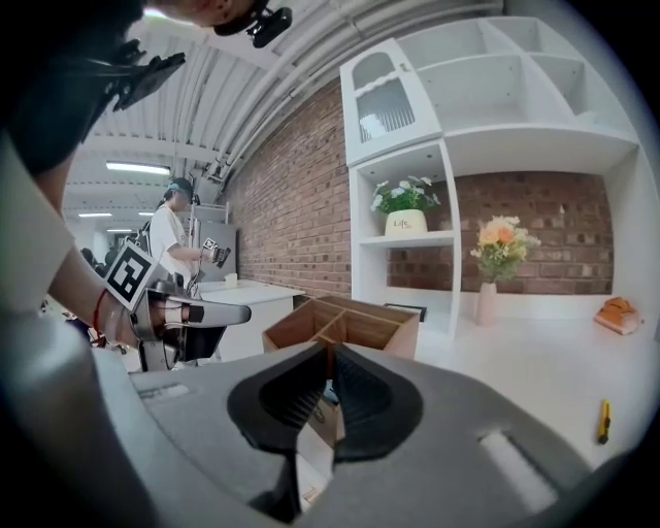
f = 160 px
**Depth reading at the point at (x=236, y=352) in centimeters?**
79.4 cm.

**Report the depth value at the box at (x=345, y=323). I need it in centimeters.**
23.1 cm.

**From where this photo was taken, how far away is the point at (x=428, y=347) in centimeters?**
28.4 cm.

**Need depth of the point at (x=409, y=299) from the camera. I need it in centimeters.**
56.3 cm.

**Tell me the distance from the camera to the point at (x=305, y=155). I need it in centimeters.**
107.9 cm.

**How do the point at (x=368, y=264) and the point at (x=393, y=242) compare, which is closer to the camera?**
The point at (x=393, y=242).

